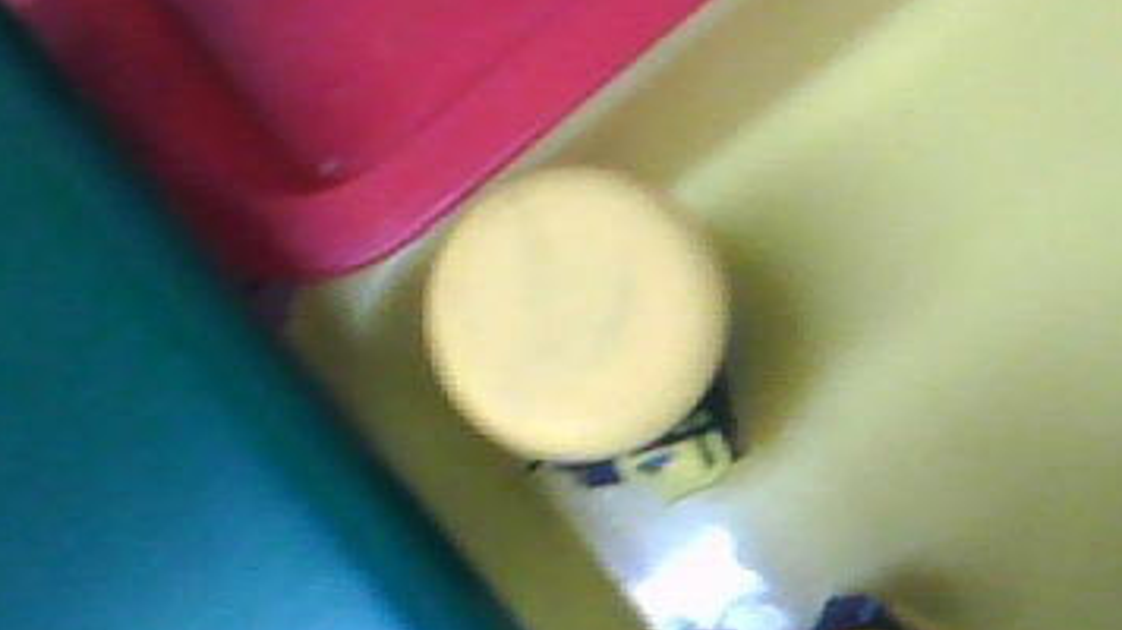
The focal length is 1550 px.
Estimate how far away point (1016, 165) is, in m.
0.260
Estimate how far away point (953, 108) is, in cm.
26.3
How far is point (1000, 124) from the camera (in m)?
0.261
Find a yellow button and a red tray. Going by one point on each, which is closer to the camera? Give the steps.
Yellow button: at (575, 297), depth ≈ 19.4 cm
Red tray: at (316, 105), depth ≈ 28.0 cm
Compare the depths: 19.4 < 28.0
Closer: yellow button
